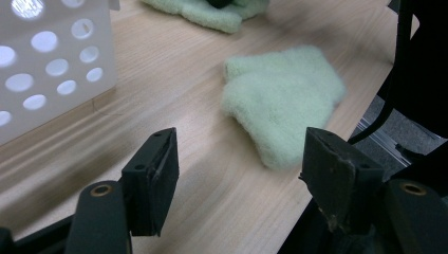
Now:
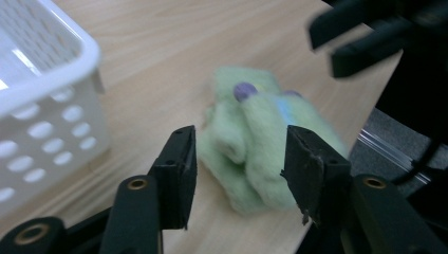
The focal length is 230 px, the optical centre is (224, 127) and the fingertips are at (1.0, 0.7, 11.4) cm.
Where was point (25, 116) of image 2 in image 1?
[27, 18]
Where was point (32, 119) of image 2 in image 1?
[35, 24]
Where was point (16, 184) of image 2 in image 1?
[14, 109]
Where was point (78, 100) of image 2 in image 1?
[90, 12]
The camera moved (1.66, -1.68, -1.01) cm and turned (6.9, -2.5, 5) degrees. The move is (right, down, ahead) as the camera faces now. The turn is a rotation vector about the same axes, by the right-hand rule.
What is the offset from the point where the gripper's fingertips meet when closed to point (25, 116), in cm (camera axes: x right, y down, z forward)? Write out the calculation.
Match in image 1: (27, 18)
Lens distortion: small
Without the rotation = (27, 18) rotated by (-6.9, 2.5, -5) degrees = (45, 69)
Shift in y = 69 - 116 = -47 px
Pixels from centre = 69 - 127 = -58 px
Depth = (focal length * move down - pixels from centre * move ahead) / shift = (230 * (-1.68) - (-58) * (-1.01)) / (-47) = (-386.4 - 58.58) / (-47) = -444.98 / (-47) = 9.5 cm
Right of the camera = (x - centre x) * depth / focal length = (25 - 224) * 9.5 / 230 = -8.2 cm
Down from the camera = (y - centre y) * depth / focal length = (116 - 127) * 9.5 / 230 = -0.5 cm
From the fingertips = (right, down, depth) - fingertips = (-8.2, -0.5, 9.5) - (1.0, 0.7, 11.4) = (-9.2, -1.2, -1.9) cm
Between the fingers? no
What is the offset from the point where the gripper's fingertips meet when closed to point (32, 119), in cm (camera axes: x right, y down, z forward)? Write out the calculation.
Match in image 1: (35, 24)
Lens distortion: small
Without the rotation = (35, 24) rotated by (-6.9, 2.5, -5) degrees = (52, 73)
Shift in y = 73 - 119 = -46 px
Pixels from centre = 73 - 127 = -54 px
Depth = (focal length * move down - pixels from centre * move ahead) / shift = (230 * (-1.68) - (-54) * (-1.01)) / (-46) = (-386.4 - 54.54) / (-46) = -440.94 / (-46) = 9.6 cm
Right of the camera = (x - centre x) * depth / focal length = (32 - 224) * 9.6 / 230 = -8.0 cm
Down from the camera = (y - centre y) * depth / focal length = (119 - 127) * 9.6 / 230 = -0.3 cm
From the fingertips = (right, down, depth) - fingertips = (-8.0, -0.3, 9.6) - (1.0, 0.7, 11.4) = (-9.0, -1.0, -1.8) cm
Between the fingers? no
